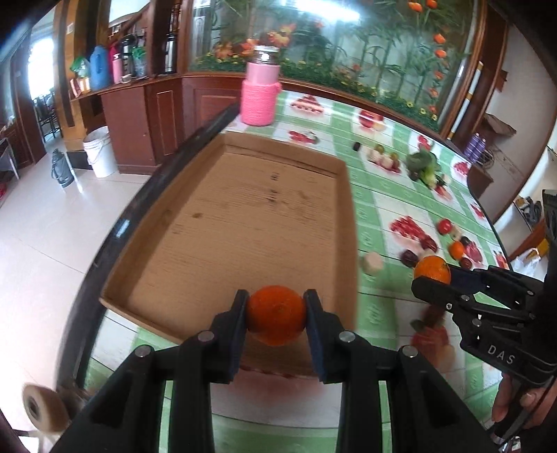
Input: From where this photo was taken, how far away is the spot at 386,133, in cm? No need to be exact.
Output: About 51 centimeters.
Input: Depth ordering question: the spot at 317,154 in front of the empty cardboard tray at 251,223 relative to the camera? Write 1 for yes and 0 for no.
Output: 0
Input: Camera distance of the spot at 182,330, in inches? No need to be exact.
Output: About 6 inches.
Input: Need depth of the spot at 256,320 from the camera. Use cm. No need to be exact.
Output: About 10 centimeters.
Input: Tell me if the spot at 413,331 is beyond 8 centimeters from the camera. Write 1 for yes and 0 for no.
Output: 1
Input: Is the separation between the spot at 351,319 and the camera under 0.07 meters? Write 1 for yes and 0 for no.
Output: 0
